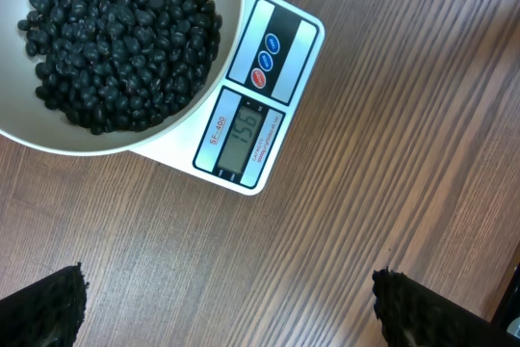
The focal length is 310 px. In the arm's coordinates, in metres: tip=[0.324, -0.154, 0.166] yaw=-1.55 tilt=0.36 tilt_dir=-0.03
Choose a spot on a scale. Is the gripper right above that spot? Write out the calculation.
Scale: at (222, 146)
Spot straight below the gripper: (232, 194)
Offset right in the picture ≈ -0.008 m
Offset up in the picture ≈ 0.042 m
Picture right, in the arm's axes = (cos(yaw), sin(yaw)) = (cos(-1.55), sin(-1.55)) = (0.021, -1.000)
Picture up, in the arm's axes = (-sin(yaw), cos(yaw)) = (1.000, 0.021)
Move = offset right × picture right + offset up × picture up = -0.008 × (0.021, -1.000) + 0.042 × (1.000, 0.021) = (0.042, 0.009) m
Target = tip + move = (0.324, -0.154) + (0.042, 0.009) = (0.366, -0.145) m
Length of the move = √(0.042² + 0.009²) = 0.043 m
Lined up (within 0.02 m)? 0.043 ≥ 0.02, so no
